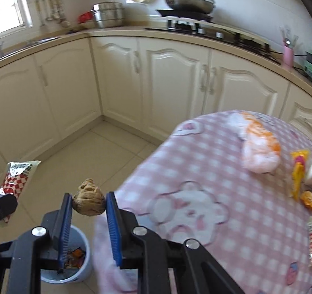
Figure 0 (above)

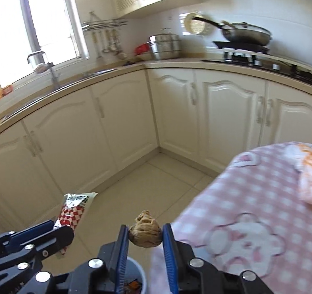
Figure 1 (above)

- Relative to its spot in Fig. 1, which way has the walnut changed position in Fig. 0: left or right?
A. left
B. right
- A
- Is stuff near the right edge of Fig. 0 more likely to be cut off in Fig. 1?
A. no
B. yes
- B
